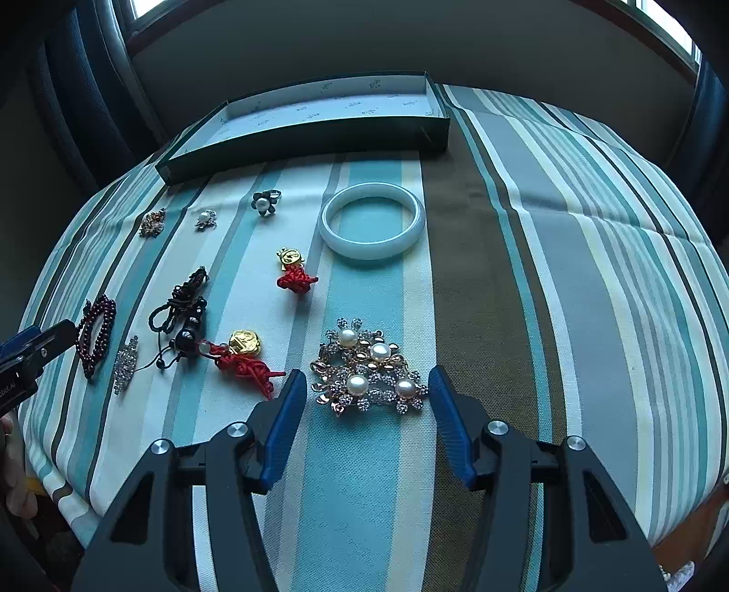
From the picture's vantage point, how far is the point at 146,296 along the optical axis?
0.571 feet

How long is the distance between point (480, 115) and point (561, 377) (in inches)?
13.18

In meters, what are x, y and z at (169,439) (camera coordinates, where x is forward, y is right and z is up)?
(0.118, -0.116, -0.078)

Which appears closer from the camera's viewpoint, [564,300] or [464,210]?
[564,300]

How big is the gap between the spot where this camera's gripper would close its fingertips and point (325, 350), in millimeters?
27

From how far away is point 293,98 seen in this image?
1.133 feet

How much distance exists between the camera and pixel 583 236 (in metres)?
0.16

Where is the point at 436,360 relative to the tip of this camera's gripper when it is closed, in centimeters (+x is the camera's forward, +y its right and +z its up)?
(0.2, 3.2, 1.0)

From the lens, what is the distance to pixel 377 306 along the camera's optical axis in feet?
0.49

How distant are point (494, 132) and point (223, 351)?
33.7 cm

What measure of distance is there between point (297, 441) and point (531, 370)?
0.395 ft

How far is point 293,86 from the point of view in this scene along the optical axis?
0.33 meters

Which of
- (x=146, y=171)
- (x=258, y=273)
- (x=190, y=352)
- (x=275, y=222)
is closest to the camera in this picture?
(x=190, y=352)

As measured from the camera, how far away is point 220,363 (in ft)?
0.43

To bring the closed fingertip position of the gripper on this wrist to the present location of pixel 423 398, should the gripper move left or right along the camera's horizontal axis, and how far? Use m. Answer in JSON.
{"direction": "right", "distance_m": 0.025}

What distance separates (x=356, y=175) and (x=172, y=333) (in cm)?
18.6

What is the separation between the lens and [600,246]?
0.16m

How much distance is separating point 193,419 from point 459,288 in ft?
0.55

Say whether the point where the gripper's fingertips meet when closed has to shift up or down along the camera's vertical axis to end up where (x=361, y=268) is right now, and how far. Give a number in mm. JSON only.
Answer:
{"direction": "up", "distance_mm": 58}

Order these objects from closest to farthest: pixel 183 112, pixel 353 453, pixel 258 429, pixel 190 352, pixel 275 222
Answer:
pixel 258 429 → pixel 353 453 → pixel 190 352 → pixel 275 222 → pixel 183 112

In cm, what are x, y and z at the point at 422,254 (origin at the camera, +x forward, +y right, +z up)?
(16.5, 3.3, 3.1)

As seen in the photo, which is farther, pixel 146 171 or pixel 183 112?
pixel 183 112

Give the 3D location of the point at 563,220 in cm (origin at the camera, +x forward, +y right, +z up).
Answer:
(17.1, 15.3, 6.6)

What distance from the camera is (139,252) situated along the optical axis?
0.679 ft

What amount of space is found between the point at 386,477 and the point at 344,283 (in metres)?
0.10

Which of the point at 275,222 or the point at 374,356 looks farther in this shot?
the point at 275,222

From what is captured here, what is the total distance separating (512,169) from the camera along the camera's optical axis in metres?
0.21
